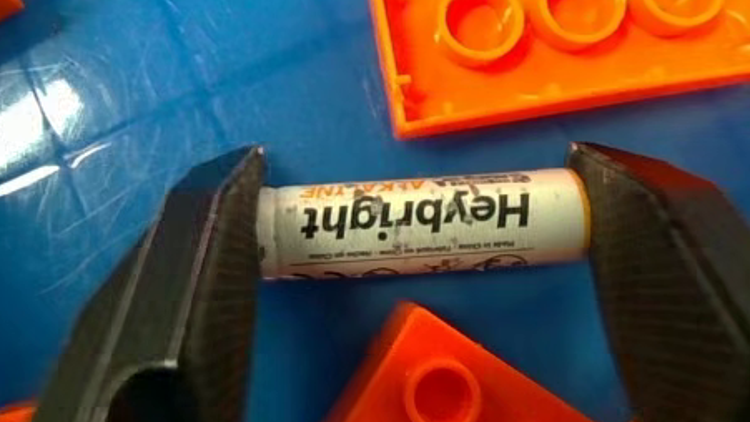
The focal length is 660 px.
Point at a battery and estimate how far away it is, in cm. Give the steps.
Location: (423, 230)
Edge pixels: (420, 179), (426, 272)
Size in the image = sqrt((426 - 420)^2 + (272 - 179)^2) = 93 px
True size ≈ 1.4 cm
Distance from the camera = focal length * true size / size in the image = 660 * 1.4 / 93 = 9.9 cm
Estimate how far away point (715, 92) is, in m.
0.110
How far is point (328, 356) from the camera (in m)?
0.106
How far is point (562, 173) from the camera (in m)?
0.096
